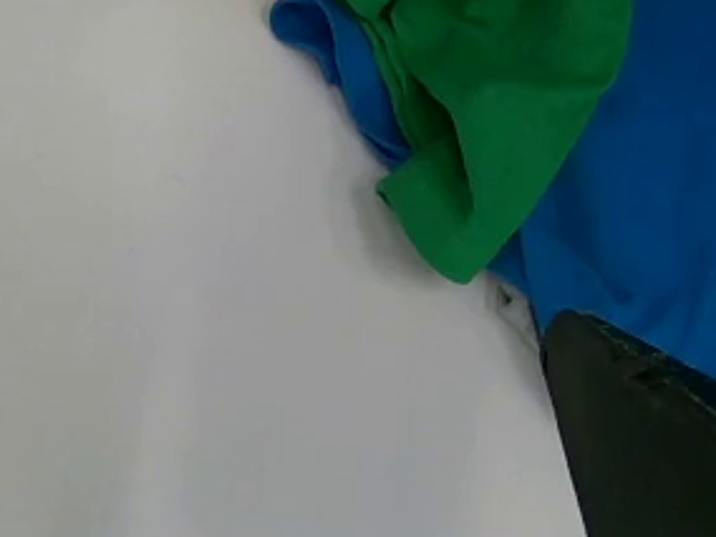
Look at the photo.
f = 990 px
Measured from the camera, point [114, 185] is 42.0 cm away.
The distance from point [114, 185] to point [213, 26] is 9.5 cm.
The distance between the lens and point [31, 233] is 40.2 cm.
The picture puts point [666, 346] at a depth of 42.9 cm.
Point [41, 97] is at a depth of 42.1 cm.
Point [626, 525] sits 12.5 cm from the camera.
